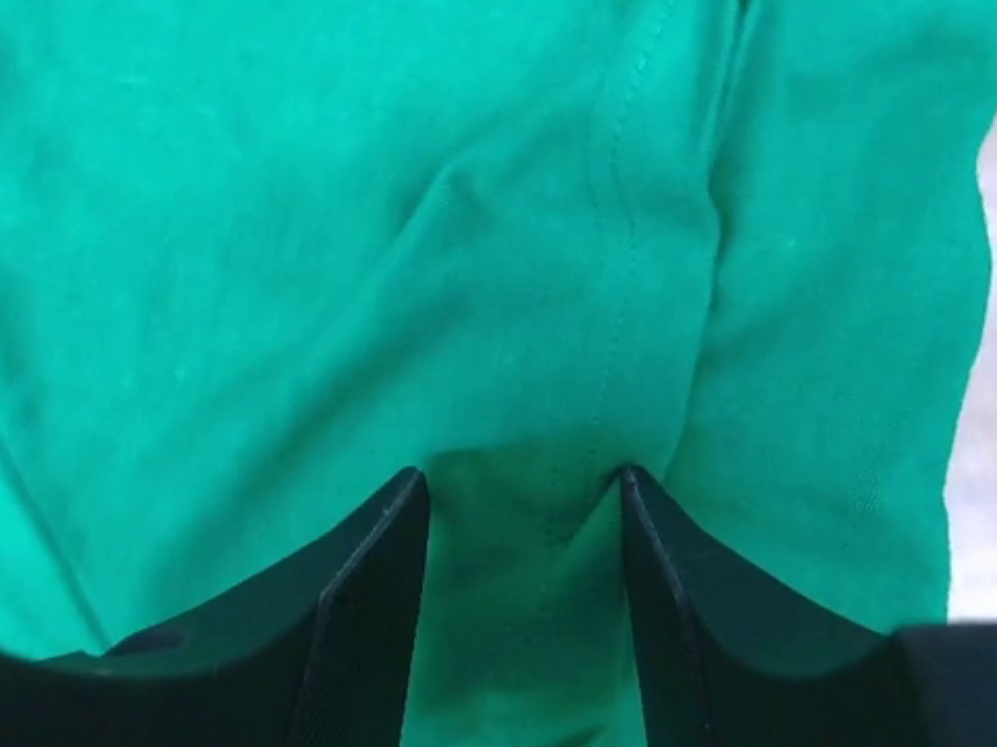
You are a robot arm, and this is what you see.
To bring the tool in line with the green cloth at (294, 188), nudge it left.
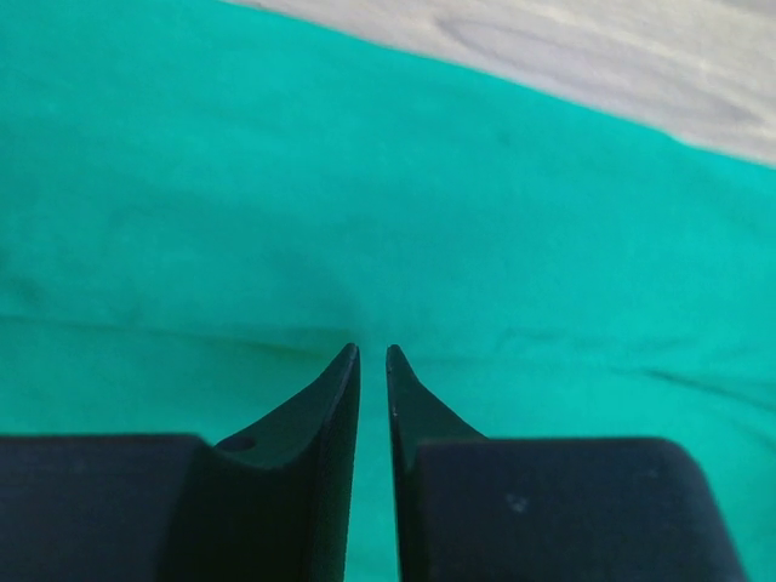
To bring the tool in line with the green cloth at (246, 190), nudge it left.
